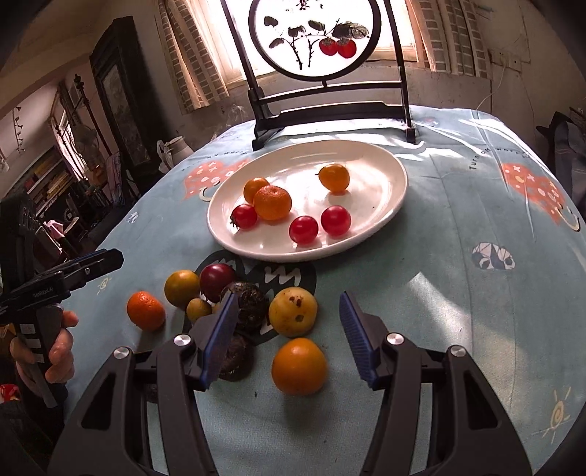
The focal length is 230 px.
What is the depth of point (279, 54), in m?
0.387
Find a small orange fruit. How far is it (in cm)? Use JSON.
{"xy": [300, 365], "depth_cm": 12.4}
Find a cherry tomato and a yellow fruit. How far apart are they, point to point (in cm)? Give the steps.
Cherry tomato: at (336, 220), depth ≈ 20.9 cm
Yellow fruit: at (293, 308), depth ≈ 15.7 cm
Gap across the image ≈ 7.9 cm
Depth gap = 20.9 - 15.7 = 5.2 cm
Distance = √(gap across the image² + depth gap²) = √(7.9² + 5.2²) = 9.5 cm
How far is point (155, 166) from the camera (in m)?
1.390
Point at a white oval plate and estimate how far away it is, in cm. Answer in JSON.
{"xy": [373, 199], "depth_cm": 25.3}
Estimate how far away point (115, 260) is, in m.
0.154
